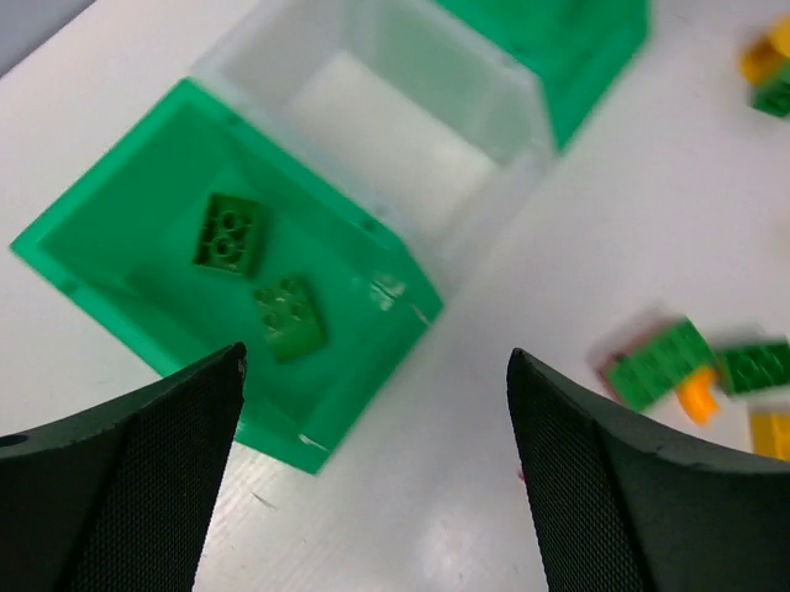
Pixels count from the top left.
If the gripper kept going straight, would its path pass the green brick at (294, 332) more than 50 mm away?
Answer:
yes
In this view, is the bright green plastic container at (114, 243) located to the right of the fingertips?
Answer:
no
